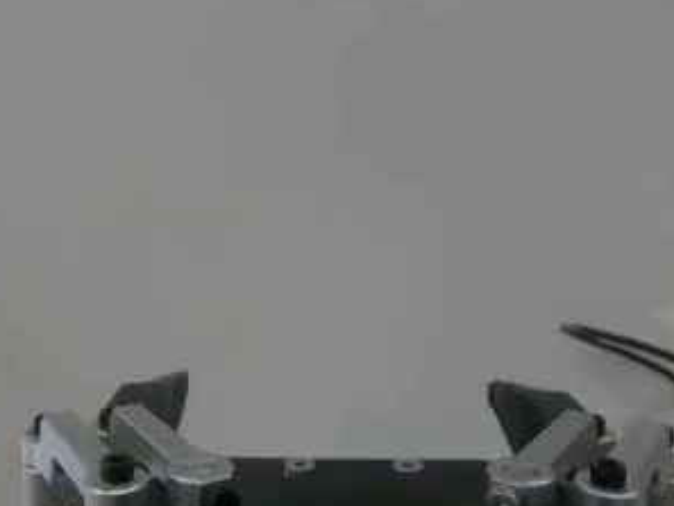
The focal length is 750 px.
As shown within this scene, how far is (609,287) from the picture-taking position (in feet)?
2.294

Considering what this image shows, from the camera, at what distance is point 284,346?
668 millimetres

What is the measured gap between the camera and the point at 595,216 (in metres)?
0.690

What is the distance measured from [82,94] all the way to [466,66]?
0.335m

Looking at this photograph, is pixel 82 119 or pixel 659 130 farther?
pixel 659 130

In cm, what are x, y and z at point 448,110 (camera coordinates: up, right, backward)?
(12.7, 9.7, -66.1)

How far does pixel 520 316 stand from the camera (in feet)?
2.272

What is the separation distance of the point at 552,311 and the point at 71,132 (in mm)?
457

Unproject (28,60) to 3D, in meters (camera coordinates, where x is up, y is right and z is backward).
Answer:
(0.164, -0.264, -0.616)

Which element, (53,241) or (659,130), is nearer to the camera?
(53,241)

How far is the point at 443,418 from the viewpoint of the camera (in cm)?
69.6

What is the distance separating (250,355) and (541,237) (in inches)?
11.10

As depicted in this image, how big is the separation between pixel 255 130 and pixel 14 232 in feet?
0.736

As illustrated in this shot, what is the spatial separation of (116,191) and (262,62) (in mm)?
168

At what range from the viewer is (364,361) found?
0.679 meters

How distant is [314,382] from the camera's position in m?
0.675

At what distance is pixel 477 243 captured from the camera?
0.678 metres

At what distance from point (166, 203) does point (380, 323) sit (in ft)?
0.710

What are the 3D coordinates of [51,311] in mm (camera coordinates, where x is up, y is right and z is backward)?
(-51, -248, -638)

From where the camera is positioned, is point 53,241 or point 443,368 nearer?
point 53,241

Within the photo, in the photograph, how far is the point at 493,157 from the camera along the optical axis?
67.1cm
